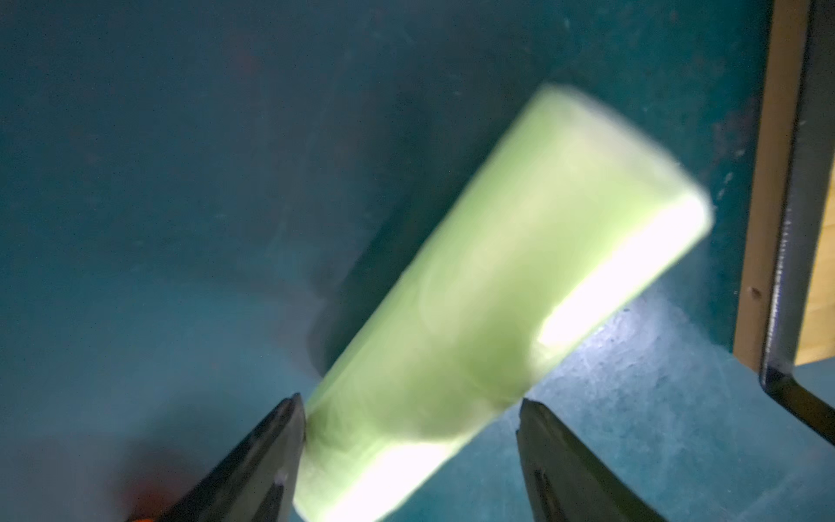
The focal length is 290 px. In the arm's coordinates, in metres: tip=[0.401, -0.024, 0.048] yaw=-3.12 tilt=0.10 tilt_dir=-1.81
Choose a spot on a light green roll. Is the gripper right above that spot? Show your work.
Light green roll: at (419, 361)
Going straight down, the gripper lands at: (413, 418)
Gap right in the picture: about 0.002 m
Gap up in the picture: about 0.025 m
Picture right, in the arm's axes = (cos(yaw), sin(yaw)) = (cos(-3.12), sin(-3.12)) = (-1.000, -0.022)
Picture up, in the arm's axes = (-sin(yaw), cos(yaw)) = (0.022, -1.000)
Move = gap right * picture right + gap up * picture up = 0.002 * (-1.000, -0.022) + 0.025 * (0.022, -1.000) = (-0.001, -0.025) m
New position = tip + move = (0.401, -0.024) + (-0.001, -0.025) = (0.400, -0.049) m
Length of the move = sqrt((-0.001)^2 + (-0.025)^2) = 0.025 m
Lined up (within 0.02 m)? 0.025 >= 0.02, so no
